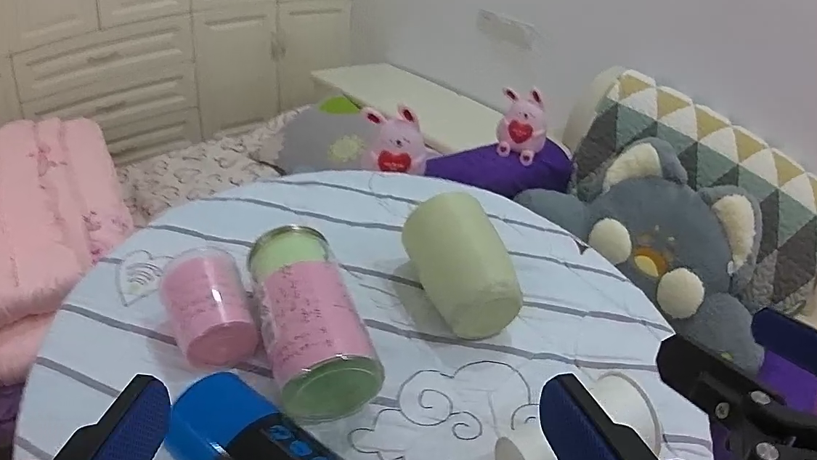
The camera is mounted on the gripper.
To slide the pink cup away from the centre of the photo, which side of it should you push on, right or left?
Answer: Right.
If a second camera were placed far out along the first camera's view direction, facing back at it, which object would it see as closer, the grey plush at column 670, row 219 or the pink cup?
Answer: The grey plush.
Suppose the picture is drawn on a screen starting at its bottom row. Which shows up first, the pink cup or the grey plush?
Answer: The pink cup.
Would a robot be mistaken if it reported that the grey plush appears right of the pink cup in the camera image?
Answer: No.
Because of the grey plush, which side of the frame is the risky lane, right or left?
Answer: Right.
Would a line sliding down from the top of the photo reach the pink cup before the grey plush?
Answer: No.
